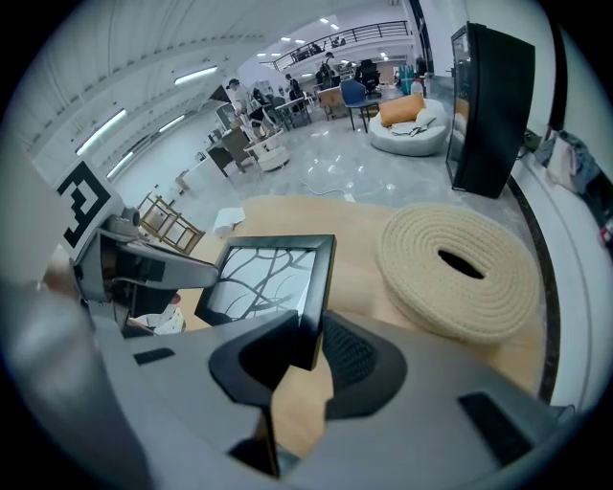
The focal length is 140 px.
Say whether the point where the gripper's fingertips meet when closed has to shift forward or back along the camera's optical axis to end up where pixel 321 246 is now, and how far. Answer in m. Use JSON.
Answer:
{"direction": "forward", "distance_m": 0.021}

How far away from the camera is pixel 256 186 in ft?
5.995

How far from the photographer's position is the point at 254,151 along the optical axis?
237.3 centimetres

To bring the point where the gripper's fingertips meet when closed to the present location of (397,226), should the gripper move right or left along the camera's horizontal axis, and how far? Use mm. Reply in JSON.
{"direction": "right", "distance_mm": 120}

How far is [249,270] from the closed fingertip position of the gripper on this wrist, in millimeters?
68

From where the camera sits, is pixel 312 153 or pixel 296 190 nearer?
pixel 296 190

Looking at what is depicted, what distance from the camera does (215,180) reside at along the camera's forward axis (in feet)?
10.179

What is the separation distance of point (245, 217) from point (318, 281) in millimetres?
450

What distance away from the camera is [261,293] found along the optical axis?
12.8 centimetres

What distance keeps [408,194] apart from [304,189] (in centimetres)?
89.1

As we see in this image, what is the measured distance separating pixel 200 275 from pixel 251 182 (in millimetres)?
2211

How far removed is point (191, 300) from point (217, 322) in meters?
0.354

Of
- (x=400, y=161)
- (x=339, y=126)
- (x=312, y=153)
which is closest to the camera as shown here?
(x=400, y=161)

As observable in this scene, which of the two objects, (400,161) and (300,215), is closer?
(300,215)

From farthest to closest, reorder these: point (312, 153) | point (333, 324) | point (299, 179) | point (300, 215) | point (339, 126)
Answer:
point (339, 126) → point (312, 153) → point (299, 179) → point (300, 215) → point (333, 324)

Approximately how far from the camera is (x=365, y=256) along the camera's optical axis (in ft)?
0.829

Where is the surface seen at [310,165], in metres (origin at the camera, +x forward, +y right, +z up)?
(1.614, 0.021, 0.914)

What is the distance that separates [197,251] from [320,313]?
1.923 ft

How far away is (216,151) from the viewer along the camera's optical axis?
91.46 inches

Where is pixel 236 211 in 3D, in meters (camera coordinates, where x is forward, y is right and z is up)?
(0.509, -0.278, 0.110)

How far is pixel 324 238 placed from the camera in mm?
129

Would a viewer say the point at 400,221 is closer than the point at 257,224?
Yes

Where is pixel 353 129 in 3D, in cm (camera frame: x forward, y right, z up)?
(196.5, 73.7, 183.4)

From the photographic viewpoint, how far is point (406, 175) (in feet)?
3.170

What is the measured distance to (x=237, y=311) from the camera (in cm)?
13.0

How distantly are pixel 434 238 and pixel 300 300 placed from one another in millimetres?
168

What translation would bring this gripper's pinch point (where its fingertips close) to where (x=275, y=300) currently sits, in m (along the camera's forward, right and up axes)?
(0.014, -0.023, -0.001)
